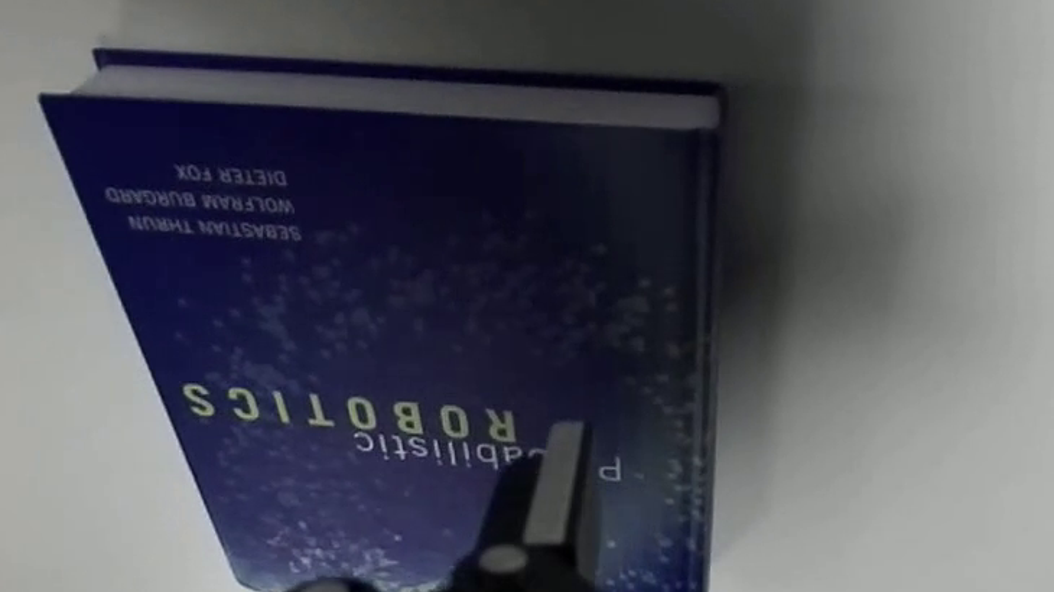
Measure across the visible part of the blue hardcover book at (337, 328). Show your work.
Physical size ≈ 20.8 cm
Opposite edges: (127, 317), (712, 349)
Apparent size = √((712 - 127)² + (349 - 317)²) = 586 px
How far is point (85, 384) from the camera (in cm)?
42.4
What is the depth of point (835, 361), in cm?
36.5
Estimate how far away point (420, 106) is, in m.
0.30
